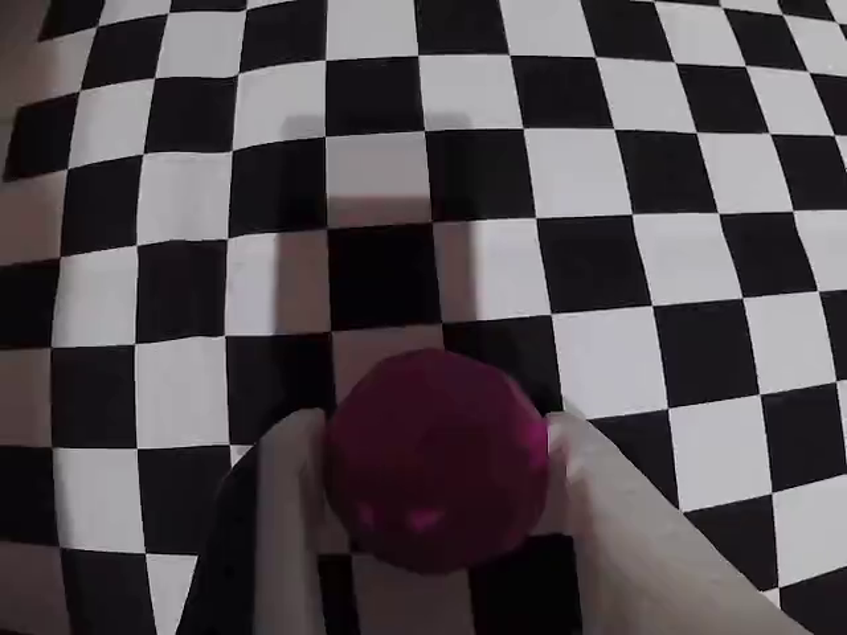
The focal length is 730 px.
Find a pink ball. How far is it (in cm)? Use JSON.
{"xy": [437, 442], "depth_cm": 10.7}
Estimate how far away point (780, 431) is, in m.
0.132
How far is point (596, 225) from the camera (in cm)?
14.3
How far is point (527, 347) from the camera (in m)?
0.134
